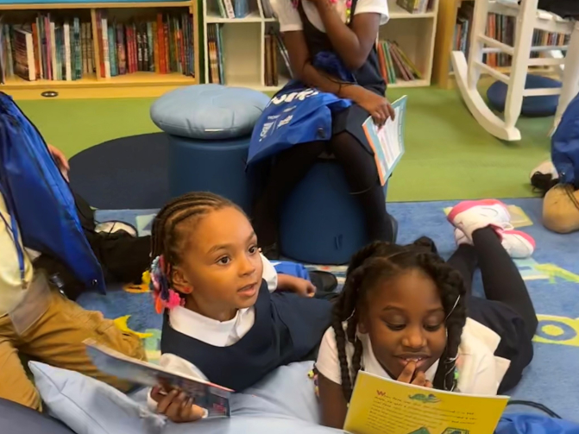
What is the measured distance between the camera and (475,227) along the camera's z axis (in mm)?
1780

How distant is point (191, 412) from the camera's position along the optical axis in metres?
1.08

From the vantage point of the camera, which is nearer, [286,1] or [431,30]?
[286,1]

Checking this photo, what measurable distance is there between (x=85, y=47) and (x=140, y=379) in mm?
2538

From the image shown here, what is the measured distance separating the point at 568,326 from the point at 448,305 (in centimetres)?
78

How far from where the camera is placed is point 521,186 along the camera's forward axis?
8.00 feet

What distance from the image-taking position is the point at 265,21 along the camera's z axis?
3.17m

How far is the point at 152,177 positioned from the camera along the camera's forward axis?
2.46 metres

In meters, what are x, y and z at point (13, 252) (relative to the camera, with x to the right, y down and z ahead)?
(-0.52, 0.07, 1.34)

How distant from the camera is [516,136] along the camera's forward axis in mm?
2769

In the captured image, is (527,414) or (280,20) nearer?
(527,414)

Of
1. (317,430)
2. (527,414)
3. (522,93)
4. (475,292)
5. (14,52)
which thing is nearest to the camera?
(317,430)

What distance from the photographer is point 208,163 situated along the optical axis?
78.3 inches

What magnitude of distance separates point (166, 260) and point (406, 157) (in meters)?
1.67

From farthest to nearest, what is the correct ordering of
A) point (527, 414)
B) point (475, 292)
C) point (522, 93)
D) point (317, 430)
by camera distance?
point (522, 93)
point (475, 292)
point (527, 414)
point (317, 430)

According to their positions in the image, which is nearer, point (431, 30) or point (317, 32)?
point (317, 32)

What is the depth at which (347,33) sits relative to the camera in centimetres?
190

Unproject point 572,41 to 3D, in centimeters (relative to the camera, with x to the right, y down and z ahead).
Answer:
(107, -66, 265)

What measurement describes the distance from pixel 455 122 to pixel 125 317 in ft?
5.96

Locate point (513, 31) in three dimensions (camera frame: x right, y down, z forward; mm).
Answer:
(1090, -901, 3417)

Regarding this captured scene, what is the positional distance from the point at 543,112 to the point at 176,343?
240 centimetres

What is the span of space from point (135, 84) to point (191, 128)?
4.68ft

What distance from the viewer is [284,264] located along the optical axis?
1705mm
